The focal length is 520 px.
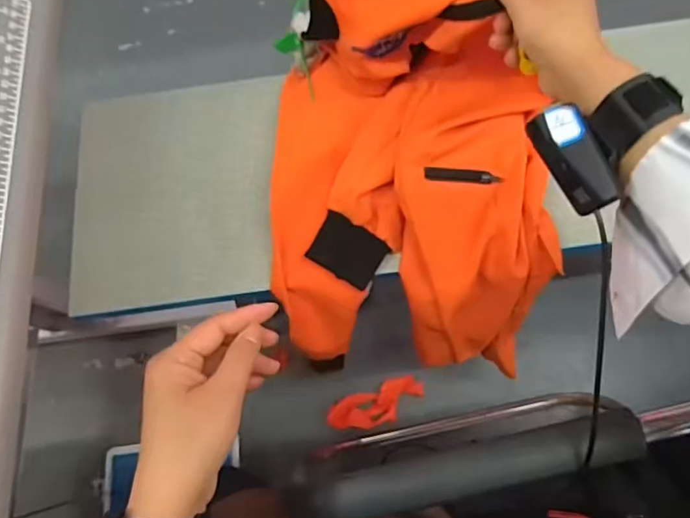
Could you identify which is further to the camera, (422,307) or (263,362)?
(422,307)

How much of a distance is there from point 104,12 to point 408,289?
1185 mm

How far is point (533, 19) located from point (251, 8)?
125.3cm

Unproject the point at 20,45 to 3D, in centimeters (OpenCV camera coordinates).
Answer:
(-23.3, -15.5, 39.0)

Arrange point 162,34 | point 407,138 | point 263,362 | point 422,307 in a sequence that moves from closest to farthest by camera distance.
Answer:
point 263,362
point 407,138
point 422,307
point 162,34

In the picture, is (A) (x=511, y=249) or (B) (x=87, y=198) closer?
(A) (x=511, y=249)

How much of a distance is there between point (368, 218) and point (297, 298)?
0.403 ft

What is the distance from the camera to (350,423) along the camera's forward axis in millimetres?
970

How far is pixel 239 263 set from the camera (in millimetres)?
624

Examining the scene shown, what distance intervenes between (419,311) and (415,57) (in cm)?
28.9

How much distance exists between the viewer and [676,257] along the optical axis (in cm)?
29.0

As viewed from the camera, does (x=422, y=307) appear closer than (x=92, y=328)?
Yes

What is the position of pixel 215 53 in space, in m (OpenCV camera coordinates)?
(-0.357, -0.574, 1.464)

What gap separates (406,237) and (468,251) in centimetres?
7.0

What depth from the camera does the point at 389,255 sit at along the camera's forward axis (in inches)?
22.69

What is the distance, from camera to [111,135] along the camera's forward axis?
68.3cm

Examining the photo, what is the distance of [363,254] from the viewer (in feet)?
1.87

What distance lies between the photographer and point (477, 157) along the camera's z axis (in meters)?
0.56

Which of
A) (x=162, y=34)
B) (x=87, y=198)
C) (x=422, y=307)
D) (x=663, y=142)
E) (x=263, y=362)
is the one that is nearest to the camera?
(x=663, y=142)

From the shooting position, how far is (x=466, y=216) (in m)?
0.54

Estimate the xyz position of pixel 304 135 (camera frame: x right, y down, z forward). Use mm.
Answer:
(-44, -141, 591)

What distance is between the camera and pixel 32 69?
1.277 feet

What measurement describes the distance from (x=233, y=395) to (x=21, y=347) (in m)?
0.14
